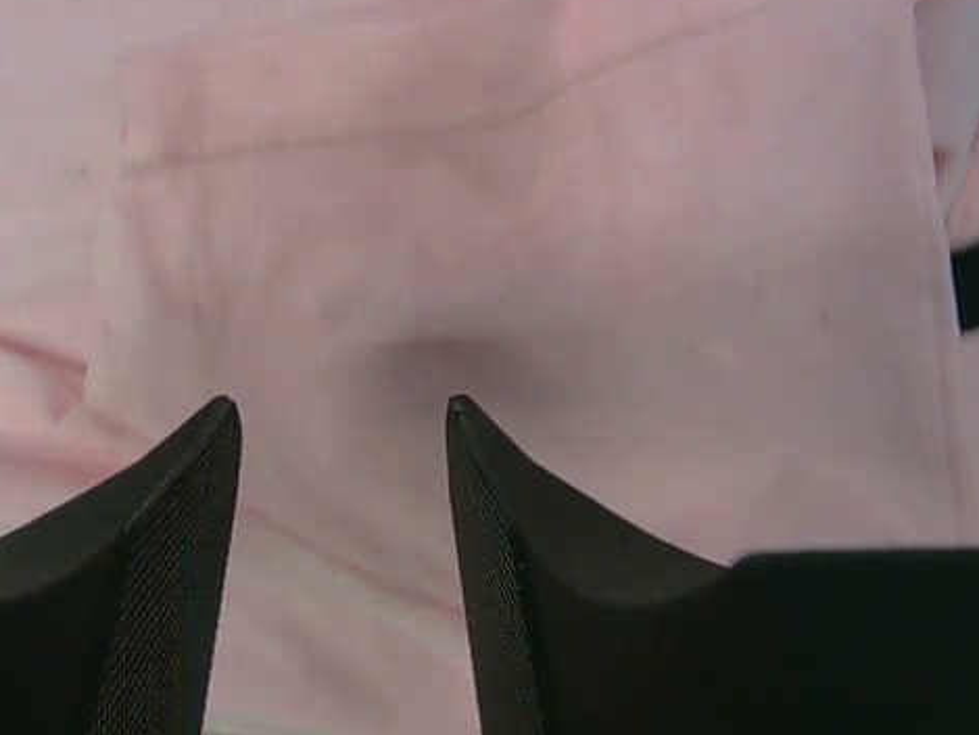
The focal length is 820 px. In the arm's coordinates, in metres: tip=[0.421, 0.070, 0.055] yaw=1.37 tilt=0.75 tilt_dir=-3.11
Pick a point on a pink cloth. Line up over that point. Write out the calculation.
Pink cloth: pixel (339, 115)
Spot straight below the gripper: (381, 366)
Error right in the picture ≈ -0.010 m
Error up in the picture ≈ 0.057 m
Picture right, in the arm's axes = (cos(yaw), sin(yaw)) = (cos(1.37), sin(1.37)) = (0.199, 0.980)
Picture up, in the arm's axes = (-sin(yaw), cos(yaw)) = (-0.980, 0.199)
Move = error right × picture right + error up × picture up = -0.010 × (0.199, 0.980) + 0.057 × (-0.980, 0.199) = (-0.058, 0.002) m
New position = tip + move = (0.421, 0.070) + (-0.058, 0.002) = (0.363, 0.072) m
Length of the move = √((-0.058)² + 0.002²) = 0.058 m
Lined up already (within 0.02 m)? 0.058 ≥ 0.02, so no
